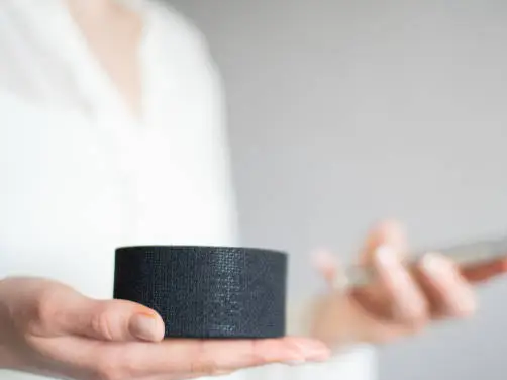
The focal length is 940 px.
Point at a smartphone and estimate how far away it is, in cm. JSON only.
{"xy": [488, 249], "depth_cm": 52.6}
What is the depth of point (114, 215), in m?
0.61
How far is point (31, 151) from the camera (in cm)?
57.5
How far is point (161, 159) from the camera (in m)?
0.67
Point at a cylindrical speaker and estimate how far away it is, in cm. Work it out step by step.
Location: (207, 288)
Opposite edges: (114, 274), (284, 300)
Size in pixels = √((284 − 114)² + (300 − 274)²) = 172 px
True size ≈ 9.0 cm
Depth = focal length × true size ÷ size in pixels = 940 × 9.0 ÷ 172 = 49.2 cm
